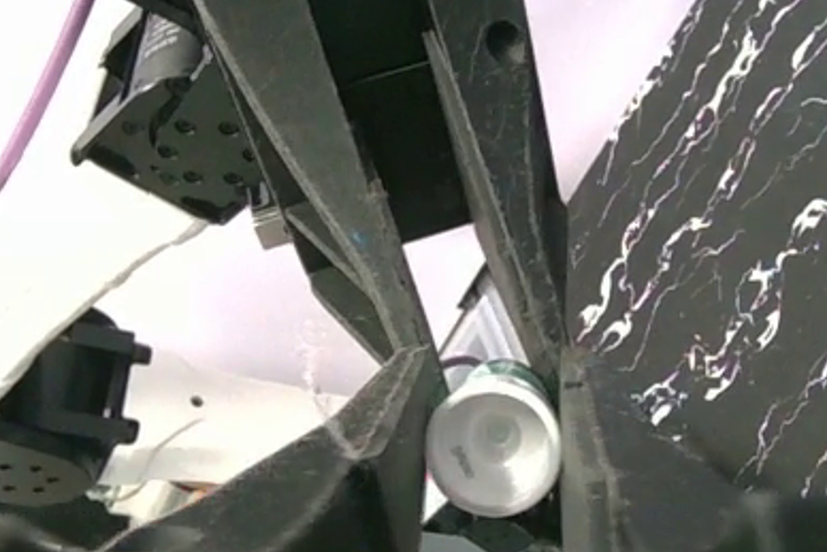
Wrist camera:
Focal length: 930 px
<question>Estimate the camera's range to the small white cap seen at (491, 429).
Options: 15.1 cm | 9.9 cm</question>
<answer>15.1 cm</answer>
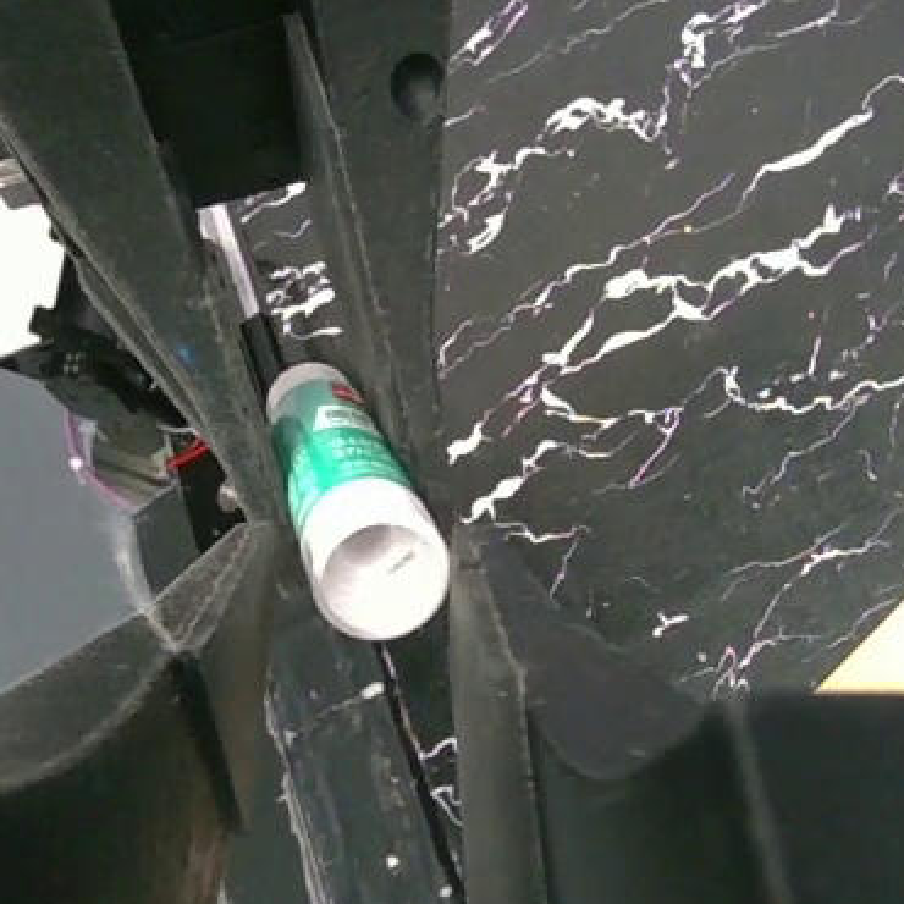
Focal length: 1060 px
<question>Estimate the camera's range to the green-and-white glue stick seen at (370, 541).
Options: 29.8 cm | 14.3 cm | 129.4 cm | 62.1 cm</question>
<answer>14.3 cm</answer>
